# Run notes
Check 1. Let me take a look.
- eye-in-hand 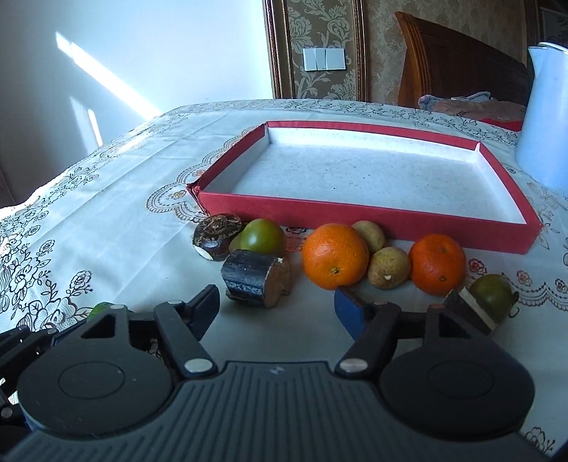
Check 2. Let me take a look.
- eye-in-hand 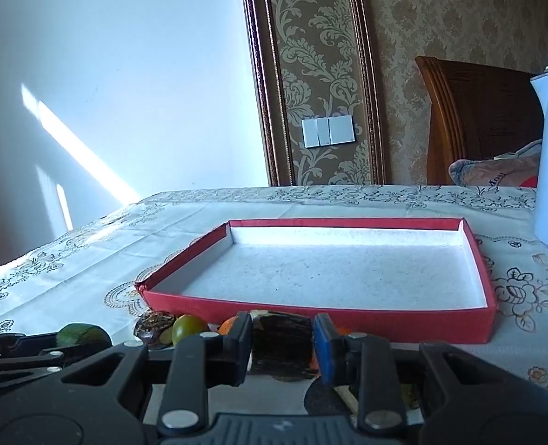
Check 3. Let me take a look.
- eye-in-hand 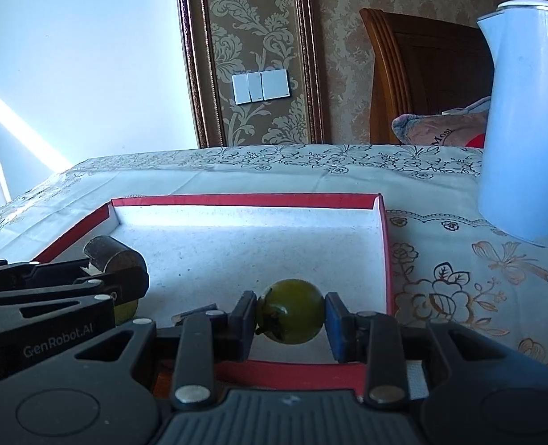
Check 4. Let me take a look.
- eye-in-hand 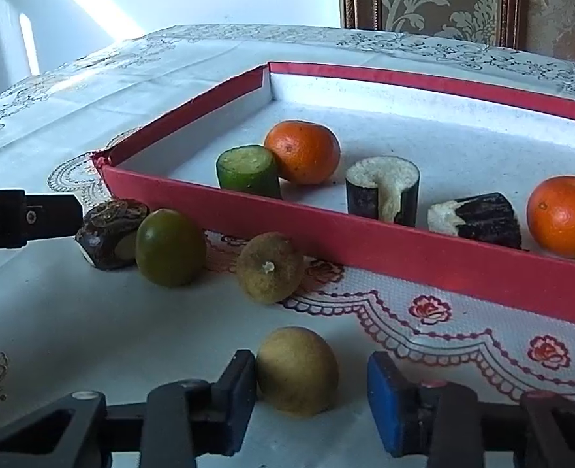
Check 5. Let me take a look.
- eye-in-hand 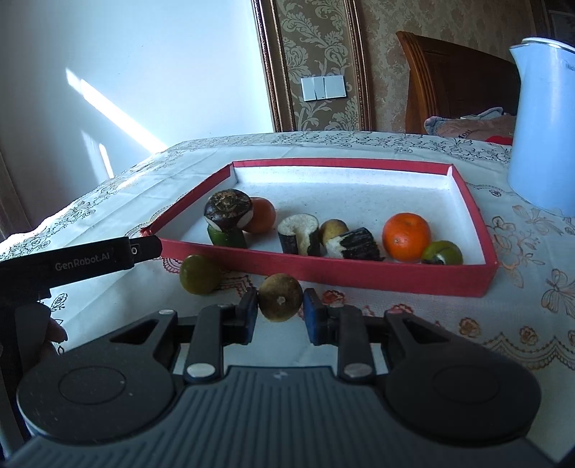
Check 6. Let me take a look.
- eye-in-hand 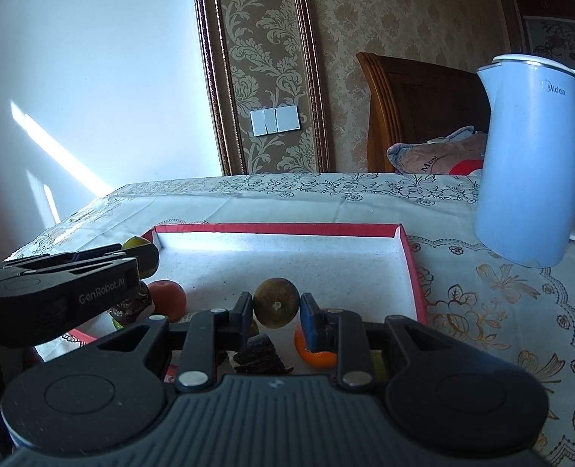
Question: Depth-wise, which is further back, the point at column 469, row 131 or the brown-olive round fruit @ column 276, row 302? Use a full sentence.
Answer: Of the point at column 469, row 131 and the brown-olive round fruit @ column 276, row 302, the camera is farther from the point at column 469, row 131.

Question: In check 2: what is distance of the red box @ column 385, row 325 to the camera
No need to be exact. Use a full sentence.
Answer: From the lens, the red box @ column 385, row 325 is about 238 mm away.

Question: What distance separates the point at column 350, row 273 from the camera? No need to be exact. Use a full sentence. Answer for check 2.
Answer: The range from the camera to the point at column 350, row 273 is 359 mm.

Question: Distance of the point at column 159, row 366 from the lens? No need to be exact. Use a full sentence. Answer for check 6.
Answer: The camera is separated from the point at column 159, row 366 by 68 mm.

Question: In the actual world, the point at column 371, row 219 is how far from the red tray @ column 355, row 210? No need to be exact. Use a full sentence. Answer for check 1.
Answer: The estimated distance from the red tray @ column 355, row 210 to the point at column 371, row 219 is 15 mm.

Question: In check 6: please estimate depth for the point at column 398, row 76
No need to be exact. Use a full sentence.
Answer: The range from the camera to the point at column 398, row 76 is 1024 mm.

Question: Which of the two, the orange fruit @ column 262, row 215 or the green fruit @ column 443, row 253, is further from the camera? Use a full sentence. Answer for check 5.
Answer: When the orange fruit @ column 262, row 215 and the green fruit @ column 443, row 253 are compared by camera distance, the farther is the orange fruit.

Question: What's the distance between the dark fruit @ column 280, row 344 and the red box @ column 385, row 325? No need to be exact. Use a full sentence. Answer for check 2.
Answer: Between the dark fruit @ column 280, row 344 and the red box @ column 385, row 325, the distance is 139 mm.

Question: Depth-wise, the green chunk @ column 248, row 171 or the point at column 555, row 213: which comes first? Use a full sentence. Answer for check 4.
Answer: Depth-wise, of the green chunk @ column 248, row 171 and the point at column 555, row 213, the nearer is the point at column 555, row 213.

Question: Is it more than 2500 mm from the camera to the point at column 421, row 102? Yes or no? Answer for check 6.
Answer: No

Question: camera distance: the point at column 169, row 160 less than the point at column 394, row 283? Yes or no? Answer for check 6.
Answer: No

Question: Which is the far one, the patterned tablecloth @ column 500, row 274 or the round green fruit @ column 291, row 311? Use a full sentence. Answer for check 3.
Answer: Between the round green fruit @ column 291, row 311 and the patterned tablecloth @ column 500, row 274, the one that lies farther from the camera is the patterned tablecloth.

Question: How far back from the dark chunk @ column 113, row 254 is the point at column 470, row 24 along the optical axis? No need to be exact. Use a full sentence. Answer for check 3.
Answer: Relative to the camera, the point at column 470, row 24 is deeper than the dark chunk @ column 113, row 254 by 1041 mm.

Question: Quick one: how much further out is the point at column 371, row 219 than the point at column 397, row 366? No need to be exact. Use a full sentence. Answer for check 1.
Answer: Relative to the point at column 397, row 366, the point at column 371, row 219 is further back by 136 mm.

